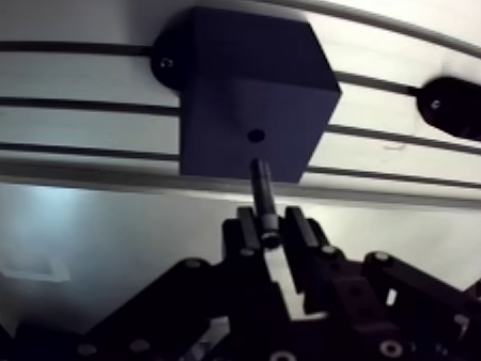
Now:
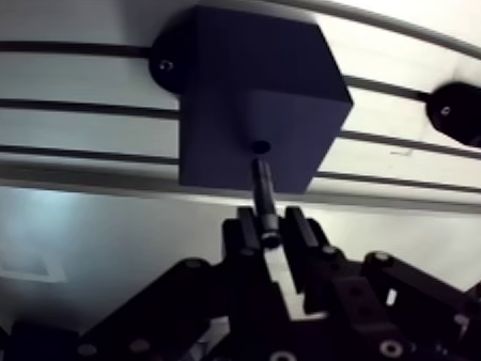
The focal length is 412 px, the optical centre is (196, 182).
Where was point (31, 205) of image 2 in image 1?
[37, 203]
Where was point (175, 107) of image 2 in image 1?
[176, 104]
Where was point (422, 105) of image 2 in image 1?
[413, 99]
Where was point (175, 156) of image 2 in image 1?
[176, 152]
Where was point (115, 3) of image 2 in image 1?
[119, 5]
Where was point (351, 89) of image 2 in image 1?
[342, 84]
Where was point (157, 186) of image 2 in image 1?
[159, 182]
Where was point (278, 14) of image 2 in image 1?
[271, 13]
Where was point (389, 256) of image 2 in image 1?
on the gripper
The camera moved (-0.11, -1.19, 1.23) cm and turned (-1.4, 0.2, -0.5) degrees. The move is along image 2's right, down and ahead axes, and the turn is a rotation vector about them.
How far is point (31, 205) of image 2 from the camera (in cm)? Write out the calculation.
Match in image 1: (37, 203)
Lens distortion: too large to triangulate
Depth by eye ≈ 34.4 cm
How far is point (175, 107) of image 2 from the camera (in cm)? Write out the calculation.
Match in image 1: (176, 104)
Lens distortion: small
With the camera's turn undone = (176, 104) rotated by (1.4, -0.2, 0.5) degrees = (175, 93)
Disparity in y = 93 − 107 = -14 px
Pixels from centre = 93 − 182 = -89 px
Depth = (focal length × move down − pixels from centre × move ahead) ÷ disparity = (412 × (-1.19) − (-89) × 1.23) ÷ (-14) = (-490.28 − (-109.47)) ÷ (-14) = -380.81 ÷ (-14) = 27.2 cm
